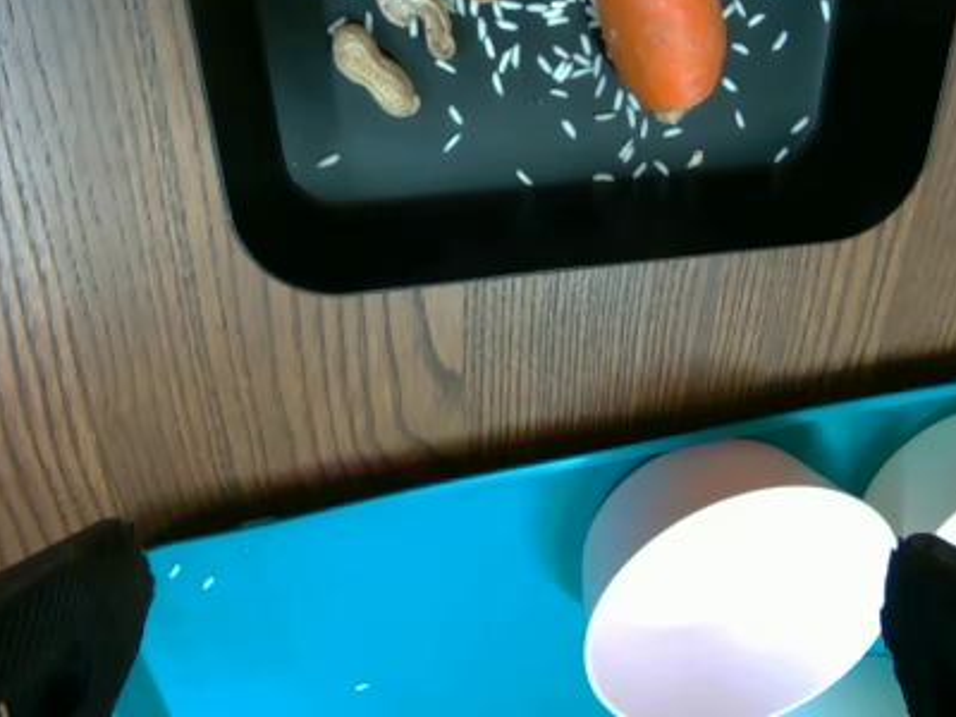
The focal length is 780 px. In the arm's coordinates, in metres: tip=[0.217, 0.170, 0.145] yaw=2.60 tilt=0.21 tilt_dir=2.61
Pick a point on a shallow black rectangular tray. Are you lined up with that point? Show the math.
Shallow black rectangular tray: at (412, 223)
Where the gripper would land: (408, 183)
Offset right in the image ≈ -0.001 m
Offset up in the image ≈ -0.011 m
Image right, in the arm's axes = (cos(yaw), sin(yaw)) = (cos(2.60), sin(2.60)) = (-0.857, 0.516)
Image up, in the arm's axes = (-sin(yaw), cos(yaw)) = (-0.516, -0.857)
Move = offset right × image right + offset up × image up = -0.001 × (-0.857, 0.516) + (-0.011) × (-0.516, -0.857) = (0.007, 0.009) m
New position = tip + move = (0.217, 0.170) + (0.007, 0.009) = (0.224, 0.179) m
Distance to move = √(0.007² + 0.009²) = 0.011 m
Lined up (within 0.02 m)? 0.011 < 0.02, so yes
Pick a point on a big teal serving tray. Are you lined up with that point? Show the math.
Big teal serving tray: at (385, 605)
Where the gripper would land: (408, 183)
Offset right in the image ≈ -0.018 m
Offset up in the image ≈ -0.170 m
Image right, in the arm's axes = (cos(yaw), sin(yaw)) = (cos(2.60), sin(2.60)) = (-0.857, 0.516)
Image up, in the arm's axes = (-sin(yaw), cos(yaw)) = (-0.516, -0.857)
Move = offset right × image right + offset up × image up = -0.018 × (-0.857, 0.516) + (-0.170) × (-0.516, -0.857) = (0.103, 0.136) m
New position = tip + move = (0.217, 0.170) + (0.103, 0.136) = (0.320, 0.306) m
Distance to move = √(0.103² + 0.136²) = 0.171 m
Lined up (within 0.02 m)? 0.171 ≥ 0.02, so no
